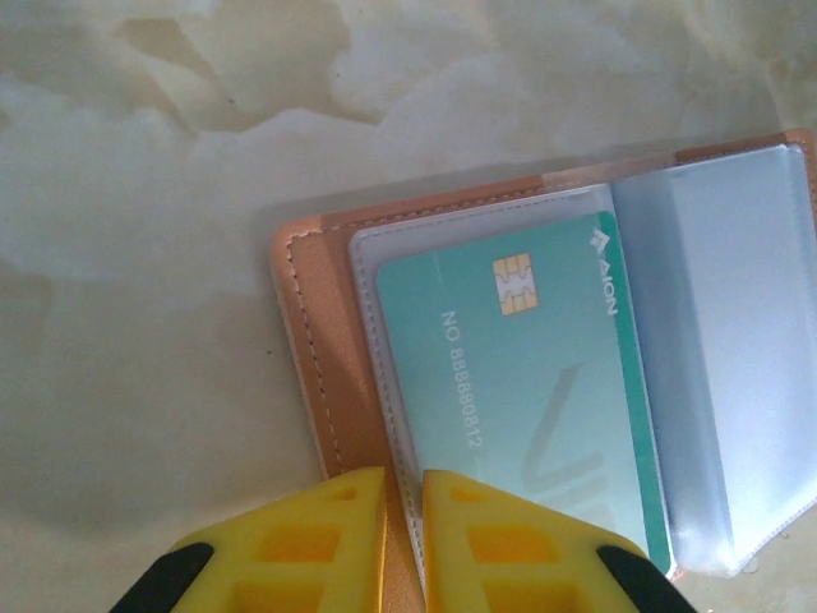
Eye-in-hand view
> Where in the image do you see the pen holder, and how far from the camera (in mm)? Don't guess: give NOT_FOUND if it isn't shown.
NOT_FOUND
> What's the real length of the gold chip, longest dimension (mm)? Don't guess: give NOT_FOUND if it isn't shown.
11mm
